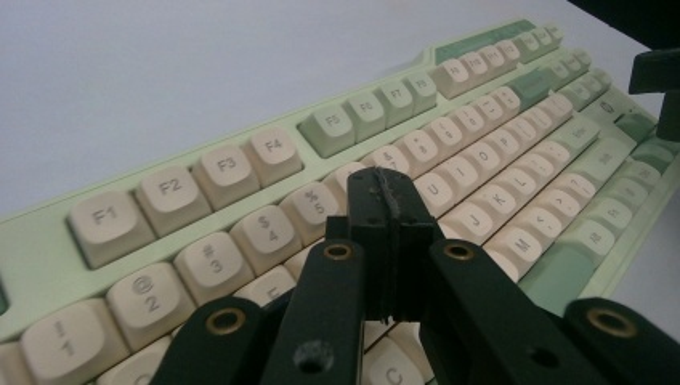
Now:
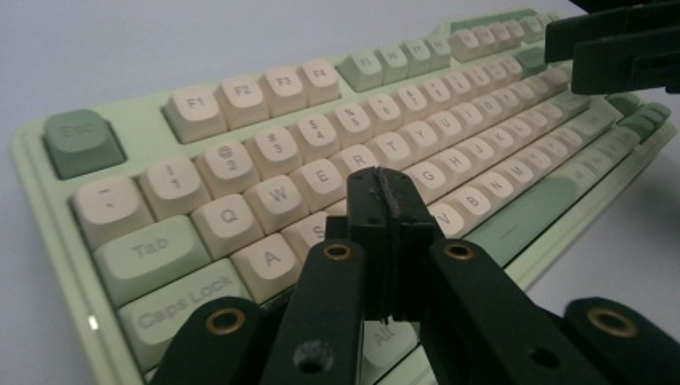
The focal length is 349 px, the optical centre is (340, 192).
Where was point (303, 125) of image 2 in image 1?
[251, 226]
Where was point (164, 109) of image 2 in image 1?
[69, 224]
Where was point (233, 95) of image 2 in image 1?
[157, 196]
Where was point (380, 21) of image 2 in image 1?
[358, 44]
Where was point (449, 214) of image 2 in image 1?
hidden
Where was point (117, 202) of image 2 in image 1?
out of view
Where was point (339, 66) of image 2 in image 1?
[301, 125]
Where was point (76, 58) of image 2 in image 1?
out of view
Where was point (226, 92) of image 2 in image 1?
[148, 193]
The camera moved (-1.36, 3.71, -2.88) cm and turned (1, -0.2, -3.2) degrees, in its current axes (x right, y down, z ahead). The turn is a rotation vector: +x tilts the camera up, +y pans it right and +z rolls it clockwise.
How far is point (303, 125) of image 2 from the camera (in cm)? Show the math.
Match in image 1: (251, 226)
Lens distortion: small
With the camera's turn undone = (251, 226) rotated by (-1, 0.2, 3.2) degrees = (250, 227)
Parallax in y = 227 - 125 = 102 px
Pixels from centre = 227 - 192 = 35 px
Depth = (focal length * move down - pixels from centre * move ahead) / parallax = (349 * 3.71 - 35 * (-2.88)) / 102 = (1294.79 - (-100.8)) / 102 = 1395.59 / 102 = 13.7 cm
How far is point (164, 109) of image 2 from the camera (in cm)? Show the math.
Match in image 1: (69, 224)
Lens distortion: small
With the camera's turn undone = (69, 224) rotated by (-1, 0.2, 3.2) degrees = (69, 215)
Parallax in y = 215 - 109 = 106 px
Pixels from centre = 215 - 192 = 23 px
Depth = (focal length * move down - pixels from centre * move ahead) / parallax = (349 * 3.71 - 23 * (-2.88)) / 106 = (1294.79 - (-66.24)) / 106 = 1361.03 / 106 = 12.8 cm
